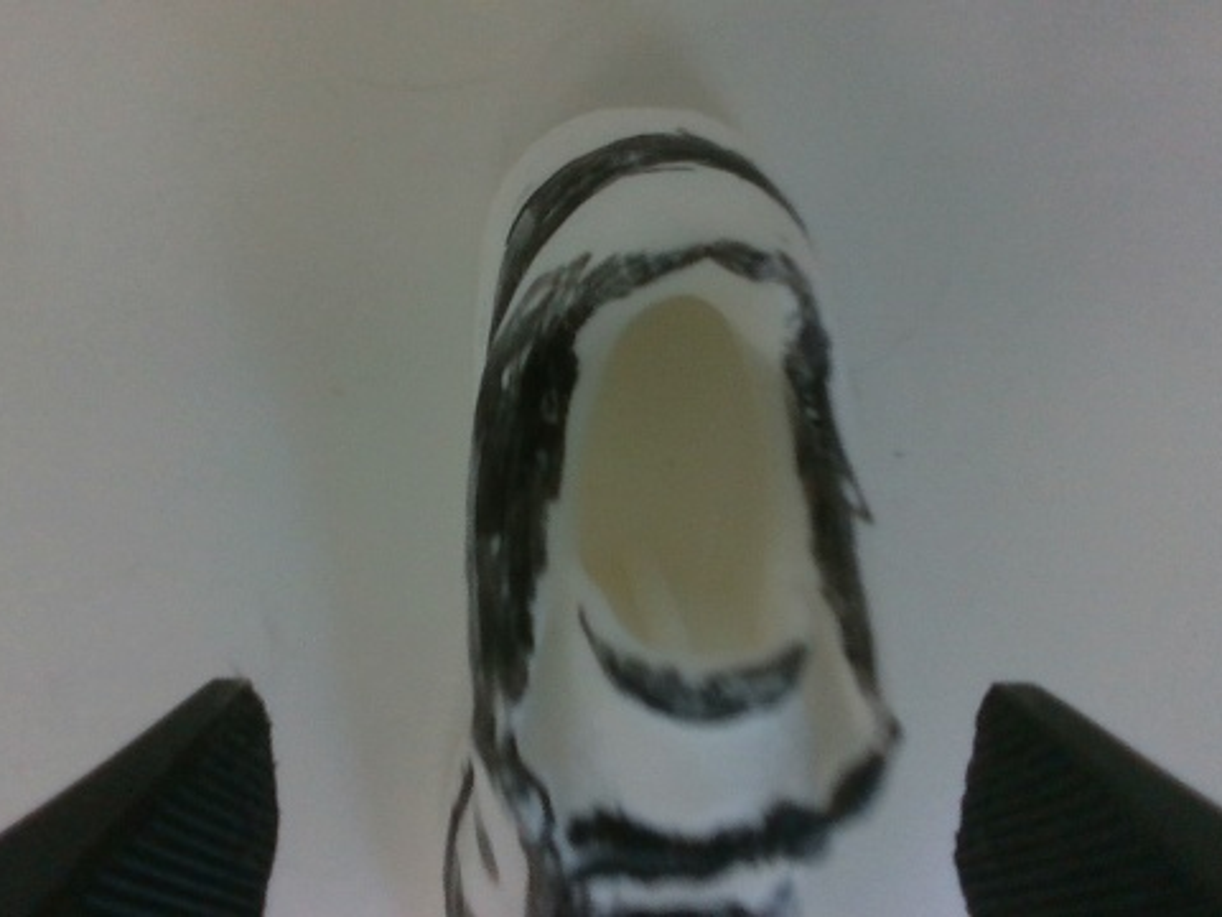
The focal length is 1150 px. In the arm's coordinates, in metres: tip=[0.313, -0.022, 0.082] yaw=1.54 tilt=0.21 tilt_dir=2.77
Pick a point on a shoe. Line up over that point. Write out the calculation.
Shoe: pixel (681, 727)
Spot straight below the gripper: (614, 775)
Error right in the picture ≈ 0.007 m
Error up in the picture ≈ 0.005 m
Picture right, in the arm's axes = (cos(yaw), sin(yaw)) = (cos(1.54), sin(1.54)) = (0.031, 1.000)
Picture up, in the arm's axes = (-sin(yaw), cos(yaw)) = (-1.000, 0.031)
Move = error right * picture right + error up * picture up = 0.007 * (0.031, 1.000) + 0.005 * (-1.000, 0.031) = (-0.005, 0.007) m
Target = tip + move = (0.313, -0.022) + (-0.005, 0.007) = (0.308, -0.015) m
Length of the move = sqrt((-0.005)^2 + 0.007^2) = 0.009 m
Lined up already (within 0.02 m)? 0.009 < 0.02, so yes
